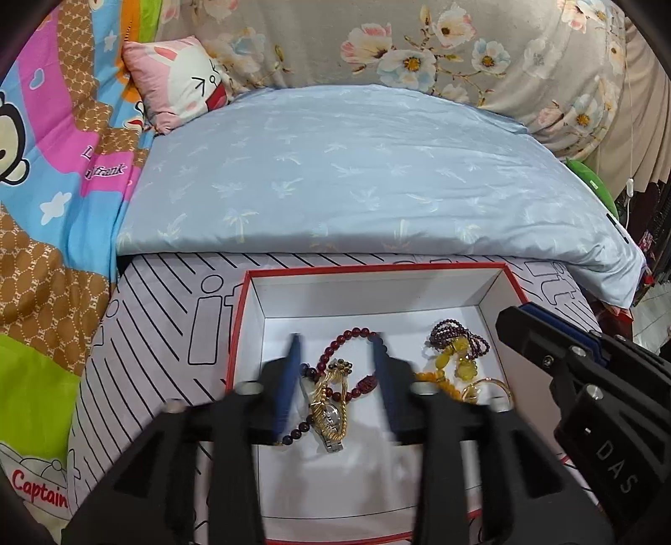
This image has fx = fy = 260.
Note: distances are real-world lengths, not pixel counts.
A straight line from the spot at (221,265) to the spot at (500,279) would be 29cm long.
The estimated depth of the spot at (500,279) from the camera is 21cm.
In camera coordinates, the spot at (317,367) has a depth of 20cm.
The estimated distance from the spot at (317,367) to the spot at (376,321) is 7cm.
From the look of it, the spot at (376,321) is 23cm from the camera.
